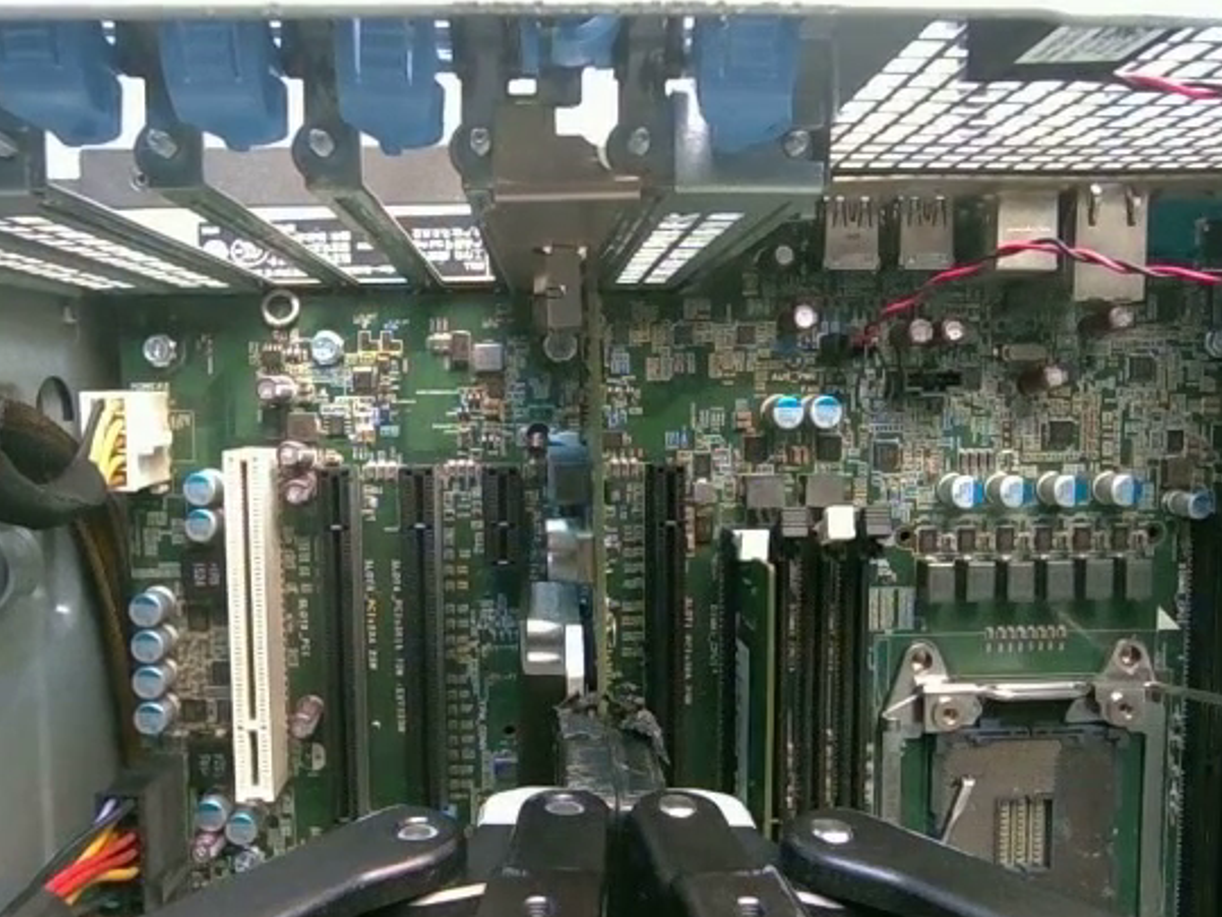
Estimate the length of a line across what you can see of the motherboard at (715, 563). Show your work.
True span ≈ 27.4 cm
Endpoints: (134, 538), (1190, 585)
Span in the image = √((1190 - 134)² + (585 - 538)²) = 1057 px
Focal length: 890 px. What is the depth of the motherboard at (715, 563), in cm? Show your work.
Distance = focal length · true span / span in the image = 890 · 27.4 / 1057 = 23.1 cm
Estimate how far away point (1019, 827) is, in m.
0.233
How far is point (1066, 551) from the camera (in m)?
0.230
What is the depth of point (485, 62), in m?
0.110
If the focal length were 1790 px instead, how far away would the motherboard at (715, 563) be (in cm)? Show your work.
Distance = focal length · true span / span in the image = 1790 · 27.4 / 1057 = 46.4 cm
